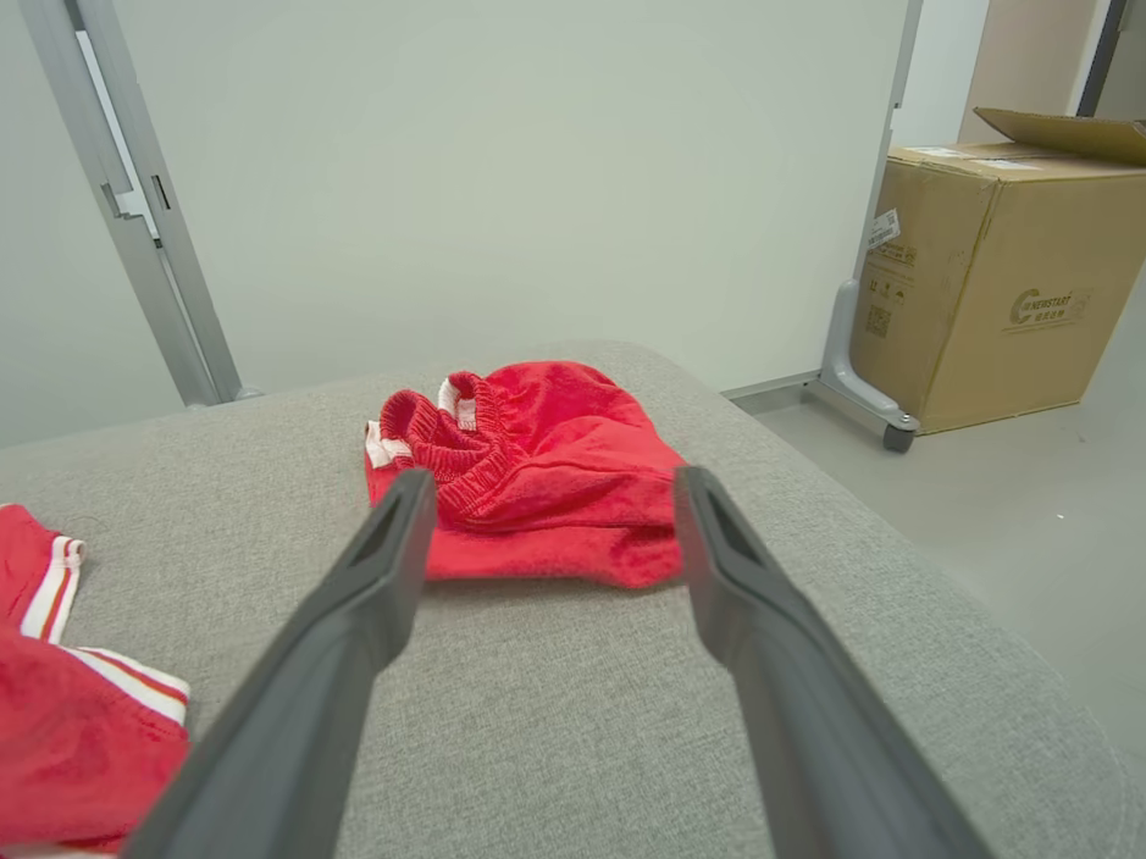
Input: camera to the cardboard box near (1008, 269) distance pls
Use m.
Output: 0.837 meters
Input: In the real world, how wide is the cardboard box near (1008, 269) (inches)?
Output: 16.2 inches
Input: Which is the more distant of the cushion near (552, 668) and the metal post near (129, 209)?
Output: the metal post
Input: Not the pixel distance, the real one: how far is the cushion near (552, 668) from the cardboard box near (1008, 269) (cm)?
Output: 95.9 centimeters
